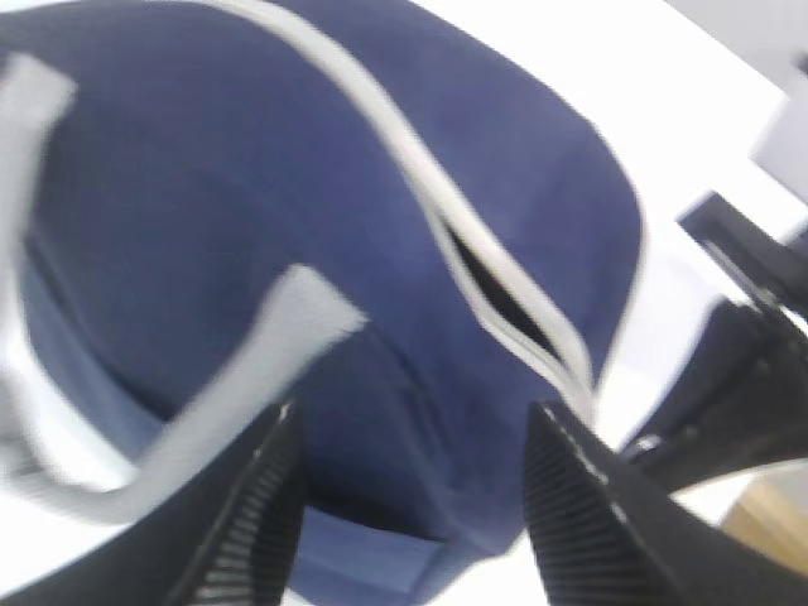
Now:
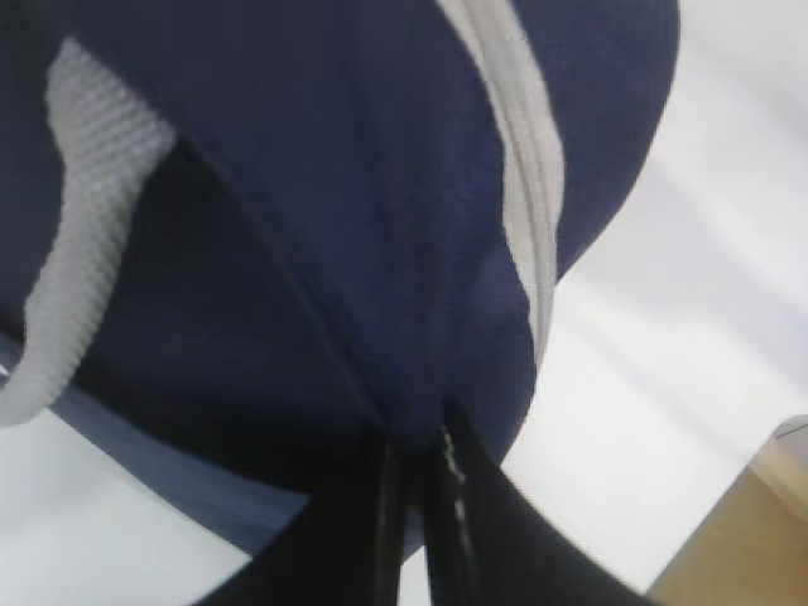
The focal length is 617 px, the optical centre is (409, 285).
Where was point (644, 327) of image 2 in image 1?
[639, 399]
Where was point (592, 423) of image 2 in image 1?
hidden
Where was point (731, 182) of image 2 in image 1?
[710, 262]
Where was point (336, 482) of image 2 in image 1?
on the gripper
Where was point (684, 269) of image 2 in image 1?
[672, 345]
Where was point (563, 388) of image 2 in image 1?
hidden
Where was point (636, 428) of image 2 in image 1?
hidden
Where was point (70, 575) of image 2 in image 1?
out of view
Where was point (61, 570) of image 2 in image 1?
out of view
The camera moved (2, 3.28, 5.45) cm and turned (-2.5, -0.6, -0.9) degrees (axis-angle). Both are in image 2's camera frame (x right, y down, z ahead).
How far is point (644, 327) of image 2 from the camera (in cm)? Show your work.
In image 1: (639, 399)
Lens distortion: small
Without the rotation = (639, 399) rotated by (2.5, 0.6, 0.9) degrees = (643, 375)
Shift in y = 375 − 327 = 48 px
Pixels from centre = 375 − 285 = 90 px
Depth = (focal length × move down − pixels from centre × move ahead) ÷ shift = (617 × 3.28 − 90 × 5.45) ÷ 48 = (2023.76 − 490.5) ÷ 48 = 1533.26 ÷ 48 = 31.9 cm
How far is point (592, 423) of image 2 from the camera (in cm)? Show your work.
In image 1: hidden, so can't triangulate
Depth by eye ≈ 29.1 cm
